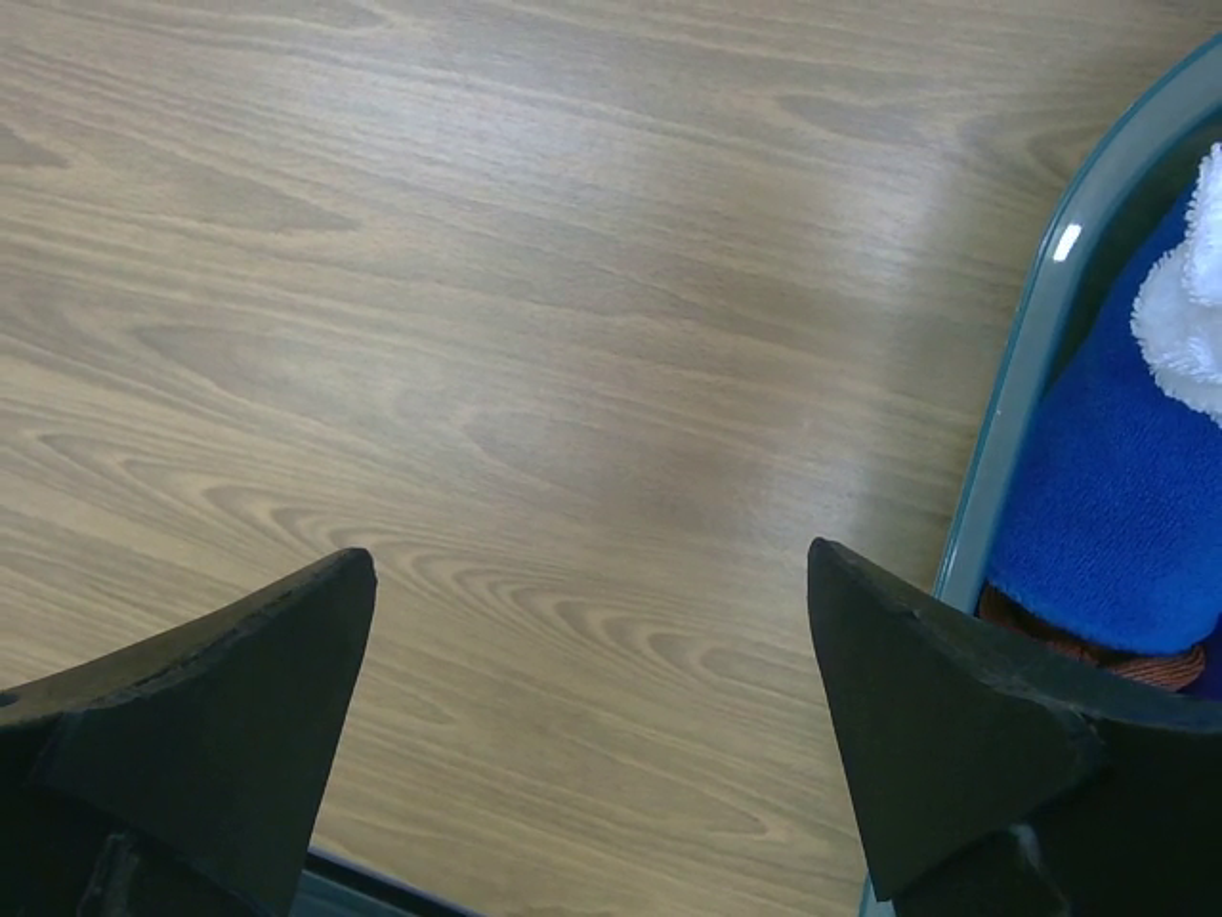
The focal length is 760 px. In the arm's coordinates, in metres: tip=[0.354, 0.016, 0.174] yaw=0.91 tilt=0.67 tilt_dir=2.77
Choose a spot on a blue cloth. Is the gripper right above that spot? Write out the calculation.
Blue cloth: pixel (1108, 518)
Where the gripper would land: (687, 423)
Error right in the picture: about 0.123 m
Error up in the picture: about -0.010 m
Picture right, in the arm's axes = (cos(yaw), sin(yaw)) = (cos(0.91), sin(0.91)) = (0.614, 0.790)
Picture up, in the arm's axes = (-sin(yaw), cos(yaw)) = (-0.790, 0.614)
Move = error right * picture right + error up * picture up = 0.123 * (0.614, 0.790) + (-0.010) * (-0.790, 0.614) = (0.083, 0.091) m
Target = tip + move = (0.354, 0.016) + (0.083, 0.091) = (0.437, 0.107) m
Distance to move = sqrt(0.083^2 + 0.091^2) = 0.123 m
Lined up (within 0.02 m)? 0.123 >= 0.02, so no
